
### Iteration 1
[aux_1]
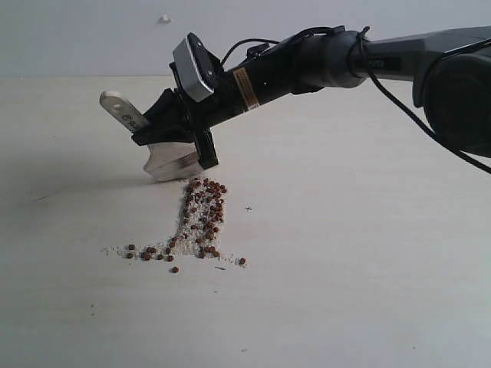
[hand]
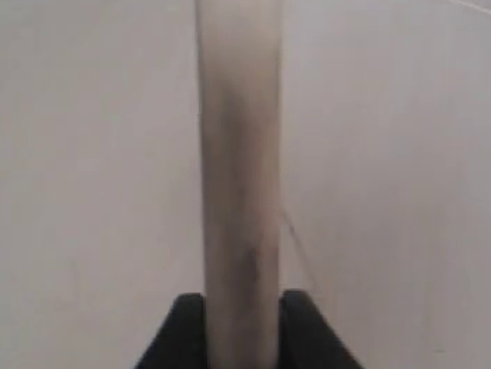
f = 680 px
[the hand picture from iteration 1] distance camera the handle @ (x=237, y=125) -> around 80mm

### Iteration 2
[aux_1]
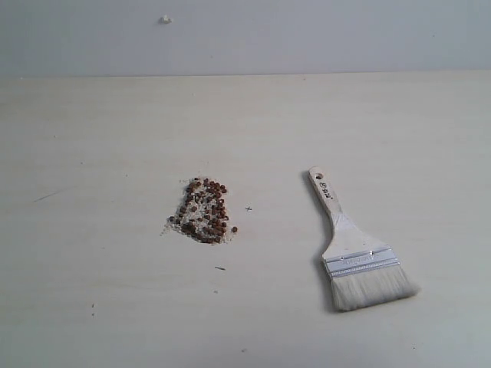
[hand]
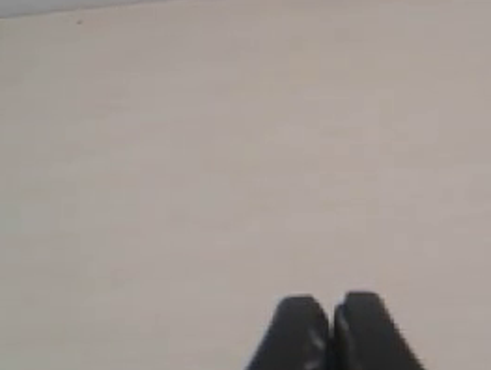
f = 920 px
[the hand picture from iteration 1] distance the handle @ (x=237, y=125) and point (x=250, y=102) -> around 3mm
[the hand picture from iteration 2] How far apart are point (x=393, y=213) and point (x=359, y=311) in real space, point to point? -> around 338mm
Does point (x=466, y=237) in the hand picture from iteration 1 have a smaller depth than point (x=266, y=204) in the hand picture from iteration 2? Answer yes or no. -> yes
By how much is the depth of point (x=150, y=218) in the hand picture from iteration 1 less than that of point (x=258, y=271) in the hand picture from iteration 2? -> 95mm
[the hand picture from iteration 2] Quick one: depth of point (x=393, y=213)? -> around 446mm
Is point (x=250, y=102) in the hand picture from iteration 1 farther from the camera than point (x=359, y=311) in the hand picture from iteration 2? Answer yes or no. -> no
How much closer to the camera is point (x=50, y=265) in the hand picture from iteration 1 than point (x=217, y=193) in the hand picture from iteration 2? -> 182mm
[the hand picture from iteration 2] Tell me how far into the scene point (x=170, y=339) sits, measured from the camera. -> around 398mm
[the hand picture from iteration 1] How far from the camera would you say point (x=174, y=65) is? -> around 432mm
